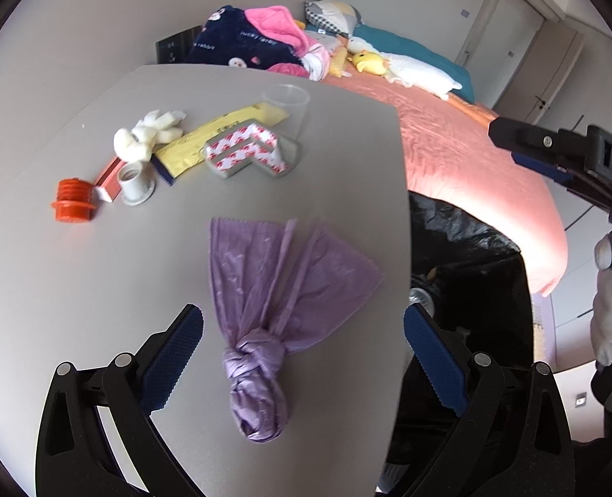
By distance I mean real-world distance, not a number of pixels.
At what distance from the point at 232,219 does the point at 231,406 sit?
0.132 metres

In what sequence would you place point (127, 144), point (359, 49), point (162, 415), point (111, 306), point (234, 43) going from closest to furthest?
point (162, 415)
point (111, 306)
point (127, 144)
point (234, 43)
point (359, 49)

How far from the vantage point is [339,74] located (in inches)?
38.80

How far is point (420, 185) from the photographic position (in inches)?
30.82

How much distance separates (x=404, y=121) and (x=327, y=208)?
93.6 centimetres

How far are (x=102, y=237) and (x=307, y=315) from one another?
0.567ft

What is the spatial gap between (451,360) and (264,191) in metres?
0.179

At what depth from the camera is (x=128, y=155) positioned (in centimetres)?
15.4

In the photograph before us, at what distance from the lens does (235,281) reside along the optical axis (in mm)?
160

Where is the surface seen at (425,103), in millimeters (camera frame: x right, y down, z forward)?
(657, -790, 1070)

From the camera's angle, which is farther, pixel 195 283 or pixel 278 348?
pixel 195 283

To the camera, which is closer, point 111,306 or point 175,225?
point 111,306

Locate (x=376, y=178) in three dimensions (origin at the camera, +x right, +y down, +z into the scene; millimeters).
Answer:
(71, -70, 236)

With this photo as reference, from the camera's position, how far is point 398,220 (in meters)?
0.215

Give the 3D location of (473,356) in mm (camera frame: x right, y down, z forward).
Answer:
(56, 37, 64)

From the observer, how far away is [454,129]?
0.992 meters

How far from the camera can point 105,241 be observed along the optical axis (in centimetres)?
15.0

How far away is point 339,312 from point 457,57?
329.4 centimetres

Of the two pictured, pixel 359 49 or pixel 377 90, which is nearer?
pixel 377 90

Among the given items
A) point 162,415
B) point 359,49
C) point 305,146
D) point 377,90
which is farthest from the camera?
point 359,49

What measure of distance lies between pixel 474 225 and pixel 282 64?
1.560 ft

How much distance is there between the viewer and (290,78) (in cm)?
32.0

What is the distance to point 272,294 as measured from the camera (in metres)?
0.153
